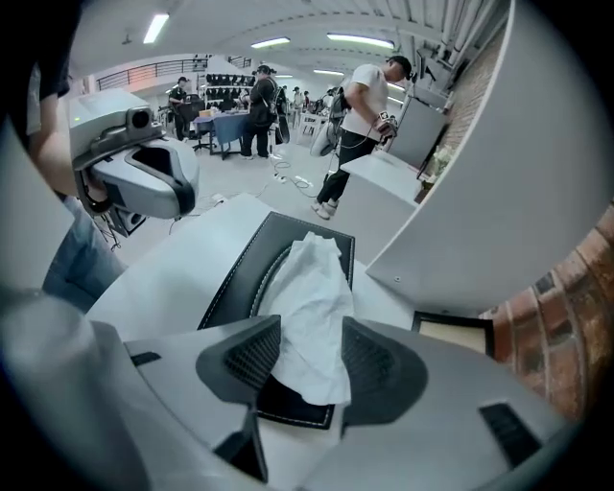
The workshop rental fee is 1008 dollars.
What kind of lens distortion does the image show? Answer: The image has a wide fisheye distortion with dark, rounded corners.
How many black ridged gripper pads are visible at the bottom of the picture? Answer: Two
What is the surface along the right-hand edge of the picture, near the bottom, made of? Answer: It is a wall of reddish-brown bricks.
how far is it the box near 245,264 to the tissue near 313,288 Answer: 0.070 m
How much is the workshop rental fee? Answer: 1008 dollars
